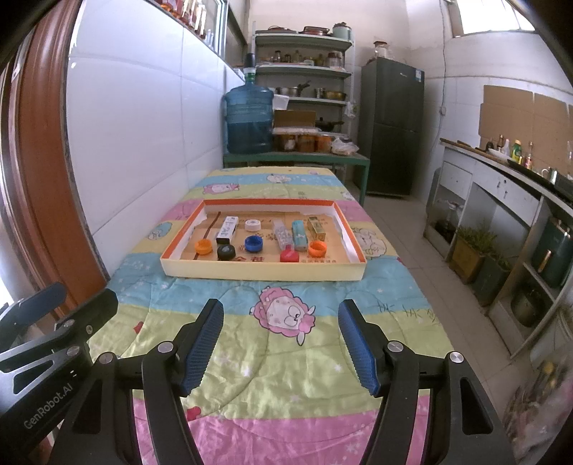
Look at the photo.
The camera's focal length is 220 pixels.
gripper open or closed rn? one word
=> open
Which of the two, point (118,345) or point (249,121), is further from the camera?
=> point (249,121)
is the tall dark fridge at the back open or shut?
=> shut
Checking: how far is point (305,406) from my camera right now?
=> roughly 16.0 centimetres
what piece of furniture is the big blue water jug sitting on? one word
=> table
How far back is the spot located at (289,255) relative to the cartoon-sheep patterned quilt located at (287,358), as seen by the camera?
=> roughly 13.0 centimetres
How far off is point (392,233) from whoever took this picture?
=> roughly 148.9 centimetres
